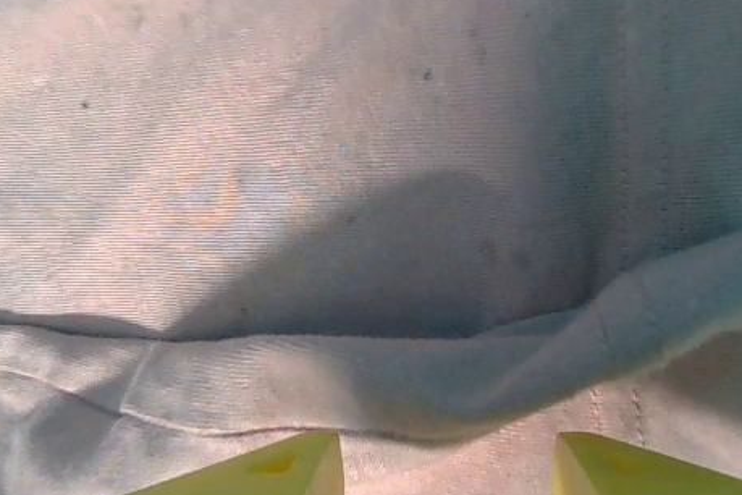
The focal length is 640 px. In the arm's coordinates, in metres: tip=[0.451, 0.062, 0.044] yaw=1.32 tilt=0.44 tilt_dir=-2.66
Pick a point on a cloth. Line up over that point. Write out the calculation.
Cloth: pixel (382, 139)
Going straight down, the gripper lands at: (471, 422)
Error right in the picture ≈ -0.021 m
Error up in the picture ≈ 0.047 m
Picture right, in the arm's axes = (cos(yaw), sin(yaw)) = (cos(1.32), sin(1.32)) = (0.248, 0.969)
Picture up, in the arm's axes = (-sin(yaw), cos(yaw)) = (-0.969, 0.248)
Move = error right × picture right + error up × picture up = -0.021 × (0.248, 0.969) + 0.047 × (-0.969, 0.248) = (-0.051, -0.009) m
Goal = tip + move = (0.451, 0.062) + (-0.051, -0.009) = (0.400, 0.053) m
Distance to move = √((-0.051)² + (-0.009)²) = 0.052 m
Lined up before the move (within 0.02 m)? 0.052 ≥ 0.02, so no
